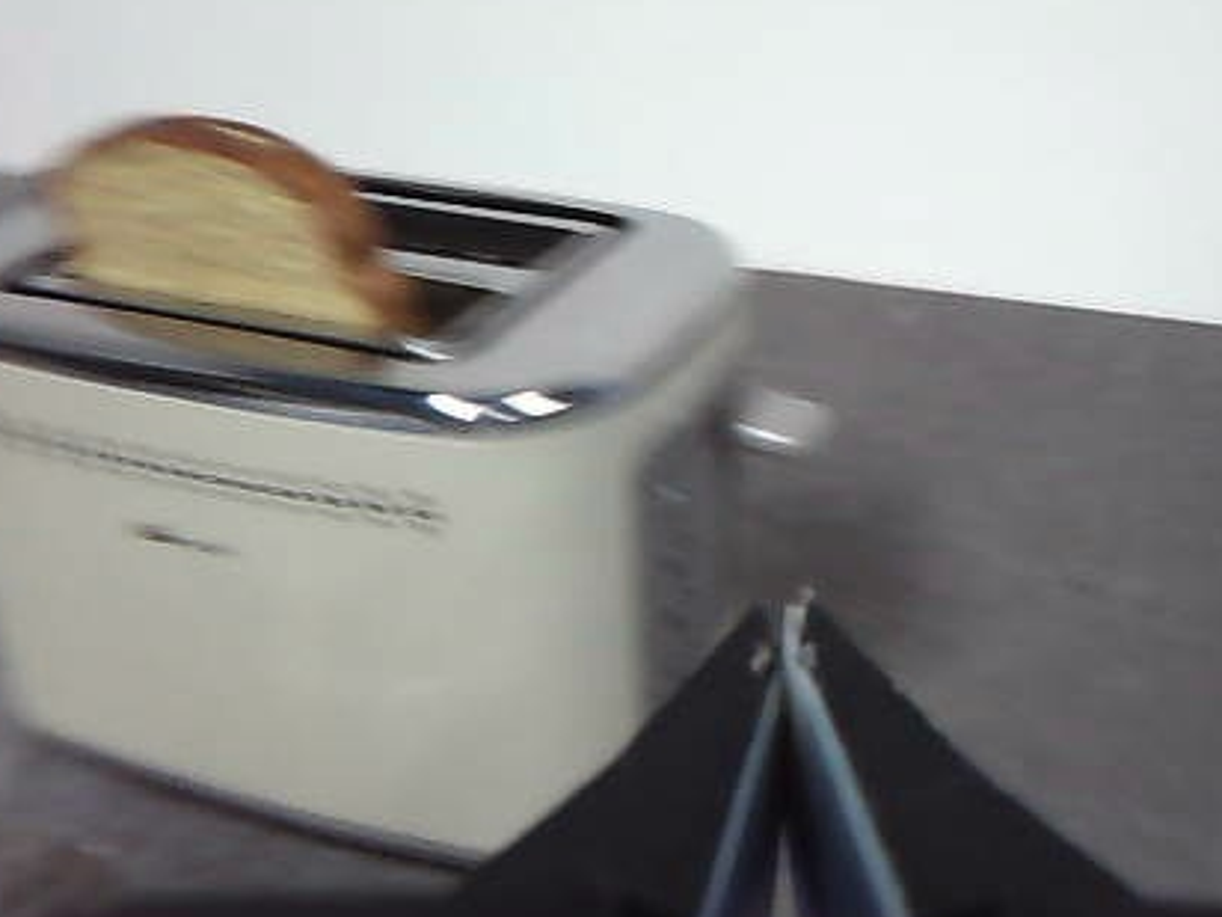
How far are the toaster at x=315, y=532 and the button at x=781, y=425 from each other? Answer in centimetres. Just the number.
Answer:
14.4
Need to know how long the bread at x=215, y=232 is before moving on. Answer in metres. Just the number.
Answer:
0.104
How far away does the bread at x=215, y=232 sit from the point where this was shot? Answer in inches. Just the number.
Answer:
15.0
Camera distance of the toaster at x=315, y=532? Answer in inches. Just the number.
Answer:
14.8
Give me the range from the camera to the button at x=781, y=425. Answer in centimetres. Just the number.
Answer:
43.1
